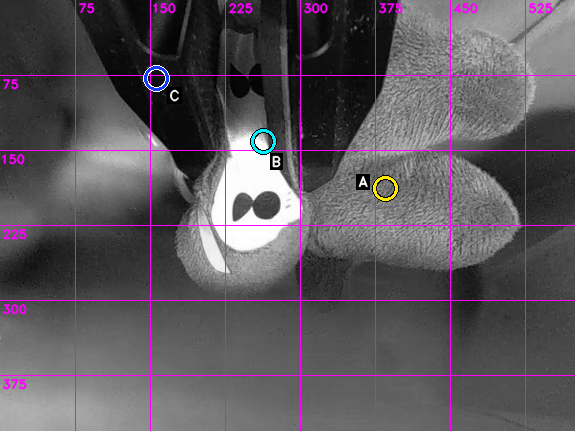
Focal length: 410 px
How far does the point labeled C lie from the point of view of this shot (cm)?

7 centimeters

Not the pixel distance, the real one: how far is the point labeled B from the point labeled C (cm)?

2 centimeters

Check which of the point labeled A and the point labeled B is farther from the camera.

The point labeled A

